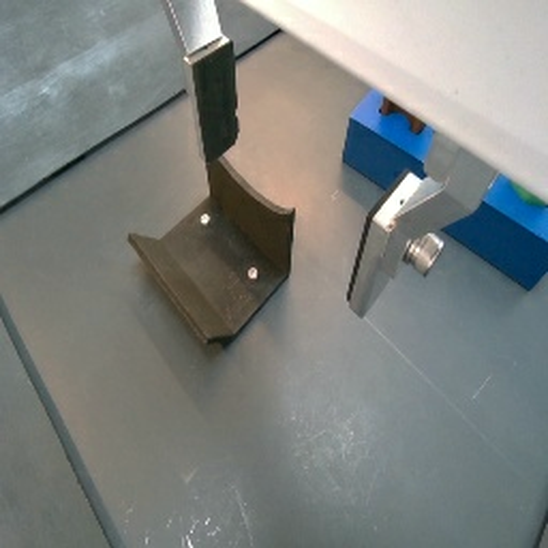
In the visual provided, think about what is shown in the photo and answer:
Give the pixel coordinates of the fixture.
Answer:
(215, 266)

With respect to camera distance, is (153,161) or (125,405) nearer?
(125,405)

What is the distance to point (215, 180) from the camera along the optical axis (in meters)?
0.36

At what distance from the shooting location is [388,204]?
0.11 m

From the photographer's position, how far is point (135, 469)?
26.4 centimetres

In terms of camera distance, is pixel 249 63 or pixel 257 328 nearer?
pixel 257 328

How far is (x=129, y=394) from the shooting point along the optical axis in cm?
29.1

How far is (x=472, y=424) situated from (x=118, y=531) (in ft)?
0.95

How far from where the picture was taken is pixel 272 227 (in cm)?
31.3

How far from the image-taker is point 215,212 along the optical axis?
1.219 feet

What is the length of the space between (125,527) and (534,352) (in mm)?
373

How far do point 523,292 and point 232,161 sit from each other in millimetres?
339

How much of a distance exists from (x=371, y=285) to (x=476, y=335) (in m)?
0.26

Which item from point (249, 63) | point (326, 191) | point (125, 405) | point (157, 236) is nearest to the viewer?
point (125, 405)

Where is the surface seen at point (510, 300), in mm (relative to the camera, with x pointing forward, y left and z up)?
(334, -245, -20)

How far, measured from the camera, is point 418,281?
0.34 metres

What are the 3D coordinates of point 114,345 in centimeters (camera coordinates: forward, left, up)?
(31.1, 14.3, -5.0)

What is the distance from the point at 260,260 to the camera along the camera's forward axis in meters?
0.34
